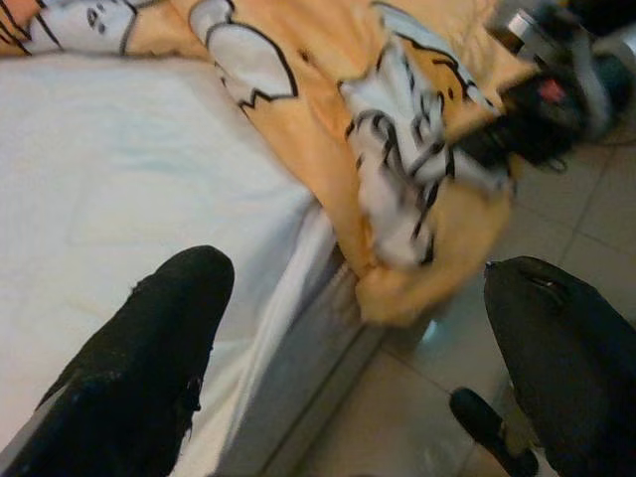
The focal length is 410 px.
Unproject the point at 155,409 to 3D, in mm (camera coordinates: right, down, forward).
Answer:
(-27, 27, 65)

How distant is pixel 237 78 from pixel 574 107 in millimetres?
280

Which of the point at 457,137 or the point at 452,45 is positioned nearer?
the point at 457,137

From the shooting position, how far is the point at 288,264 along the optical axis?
352 millimetres

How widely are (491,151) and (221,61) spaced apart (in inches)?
10.33

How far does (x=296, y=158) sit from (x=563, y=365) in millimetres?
312

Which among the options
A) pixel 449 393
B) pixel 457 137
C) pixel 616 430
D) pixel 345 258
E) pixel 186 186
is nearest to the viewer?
pixel 616 430

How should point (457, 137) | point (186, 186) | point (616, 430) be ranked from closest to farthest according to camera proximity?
point (616, 430), point (457, 137), point (186, 186)

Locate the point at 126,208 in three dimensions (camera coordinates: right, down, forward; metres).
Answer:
(-0.170, -0.029, 0.353)

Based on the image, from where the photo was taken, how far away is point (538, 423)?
7.4 cm

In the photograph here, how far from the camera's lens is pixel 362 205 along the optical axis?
360 millimetres

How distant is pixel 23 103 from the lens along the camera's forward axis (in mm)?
433

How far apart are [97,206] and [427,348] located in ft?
2.426

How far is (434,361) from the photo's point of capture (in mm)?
883

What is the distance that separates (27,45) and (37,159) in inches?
7.19

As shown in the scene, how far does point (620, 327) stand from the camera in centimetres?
6.9

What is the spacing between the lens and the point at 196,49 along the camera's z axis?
17.16 inches

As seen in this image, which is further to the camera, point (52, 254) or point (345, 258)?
point (345, 258)

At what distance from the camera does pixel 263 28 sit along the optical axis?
1.262 ft

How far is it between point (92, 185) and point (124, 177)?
1.13 inches

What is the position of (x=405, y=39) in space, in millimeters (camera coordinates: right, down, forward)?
(86, -207, 415)

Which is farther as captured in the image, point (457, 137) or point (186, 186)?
point (186, 186)

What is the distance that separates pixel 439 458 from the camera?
2.614 feet
